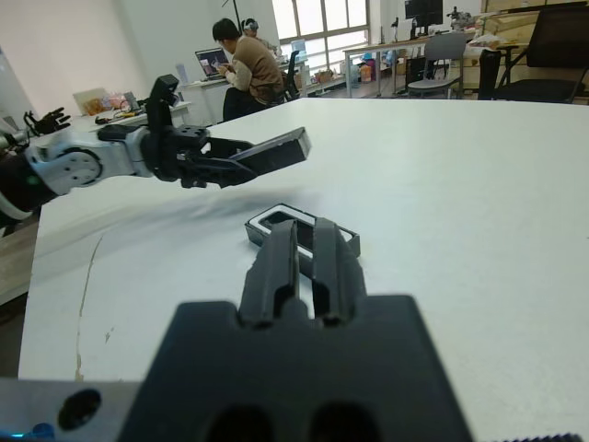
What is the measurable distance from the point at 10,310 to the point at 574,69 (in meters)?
3.632

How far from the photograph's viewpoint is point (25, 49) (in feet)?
7.770

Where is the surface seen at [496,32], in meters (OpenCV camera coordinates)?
(1.709, -1.806, 2.360)

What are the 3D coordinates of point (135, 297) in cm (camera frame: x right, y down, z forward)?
(-14.5, 5.3, 23.5)

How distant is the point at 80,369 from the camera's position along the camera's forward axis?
18.1cm

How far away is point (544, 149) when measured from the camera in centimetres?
36.4

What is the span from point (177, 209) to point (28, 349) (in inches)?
8.55

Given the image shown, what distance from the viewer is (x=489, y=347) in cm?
15.2

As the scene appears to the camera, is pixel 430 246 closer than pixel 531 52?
Yes

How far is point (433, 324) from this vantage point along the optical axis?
6.67 inches

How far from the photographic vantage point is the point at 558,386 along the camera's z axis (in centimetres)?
13.0

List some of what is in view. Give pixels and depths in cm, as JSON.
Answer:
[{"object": "seated person", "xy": [244, 68], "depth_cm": 221.5}]

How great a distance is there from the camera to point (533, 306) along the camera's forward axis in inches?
6.65

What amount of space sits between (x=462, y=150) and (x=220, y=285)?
38.9cm

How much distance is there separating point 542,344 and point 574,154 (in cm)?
32.8

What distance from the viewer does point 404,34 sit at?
3.380 metres

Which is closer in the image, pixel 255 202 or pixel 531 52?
pixel 255 202

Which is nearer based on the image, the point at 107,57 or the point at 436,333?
the point at 436,333
